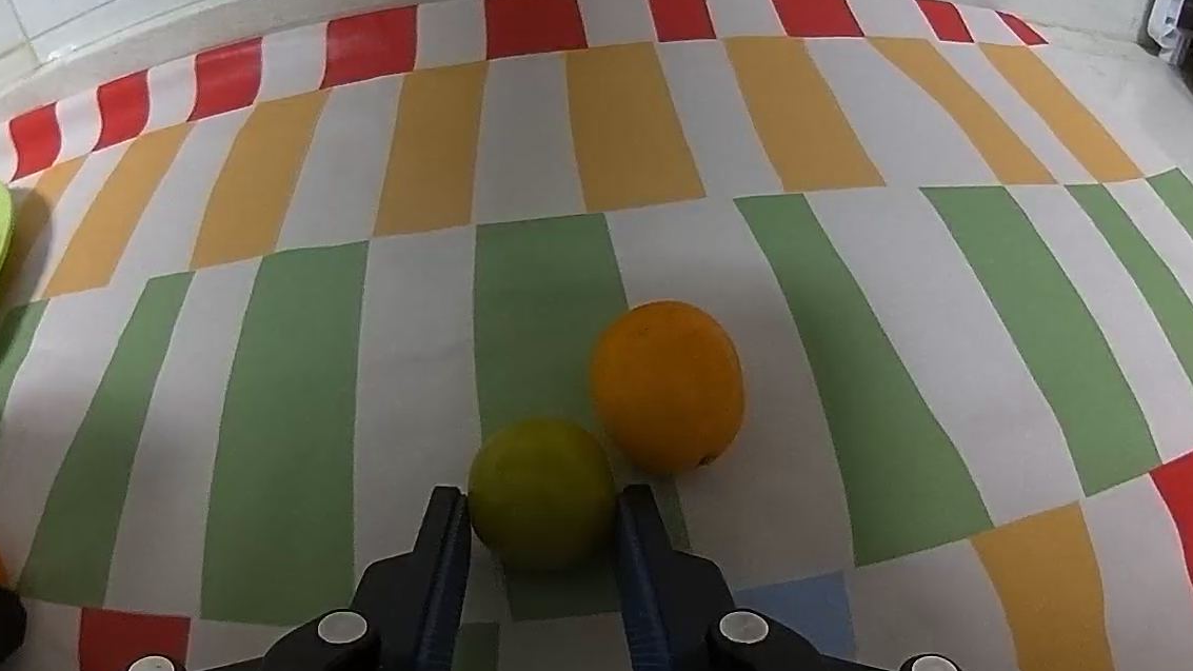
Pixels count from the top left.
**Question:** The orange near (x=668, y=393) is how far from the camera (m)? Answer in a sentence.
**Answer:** From the lens, the orange near (x=668, y=393) is about 0.120 meters away.

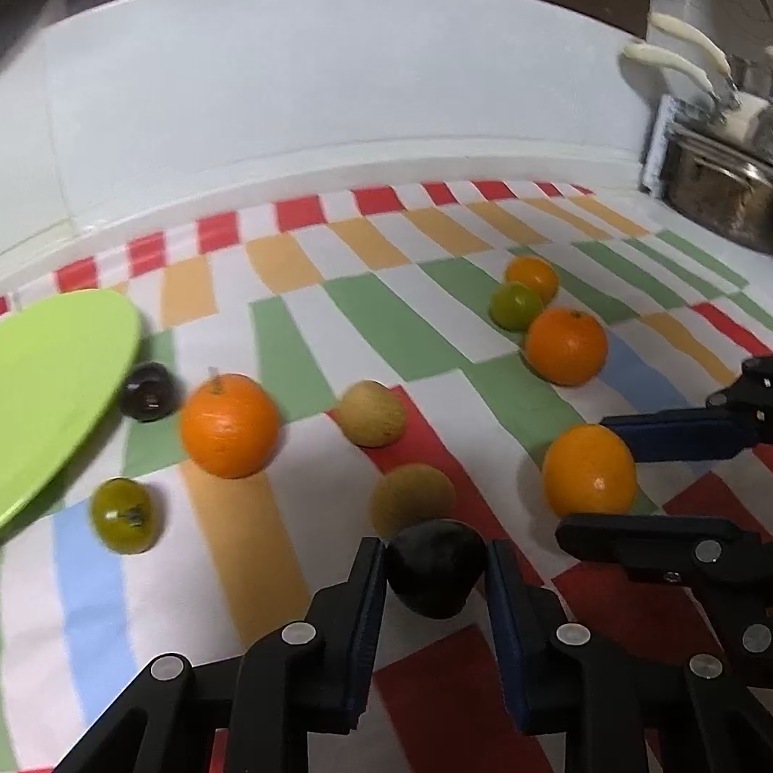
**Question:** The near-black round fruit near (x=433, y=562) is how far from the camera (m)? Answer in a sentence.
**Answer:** From the lens, the near-black round fruit near (x=433, y=562) is about 0.114 meters away.

